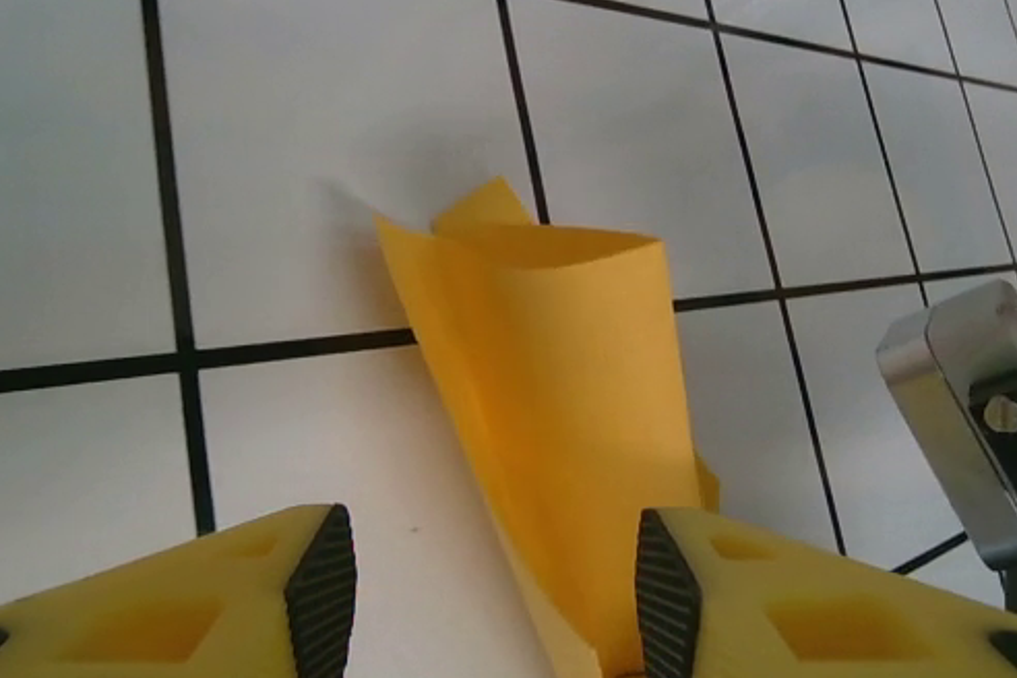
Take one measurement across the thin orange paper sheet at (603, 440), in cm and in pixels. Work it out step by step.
True size ≈ 4.9 cm
Edge pixels: (483, 490), (686, 407)
Size in the image = √((686 - 483)² + (490 - 407)²) = 219 px
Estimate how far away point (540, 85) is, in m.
0.24
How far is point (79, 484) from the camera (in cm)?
14.4
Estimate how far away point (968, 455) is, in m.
0.13
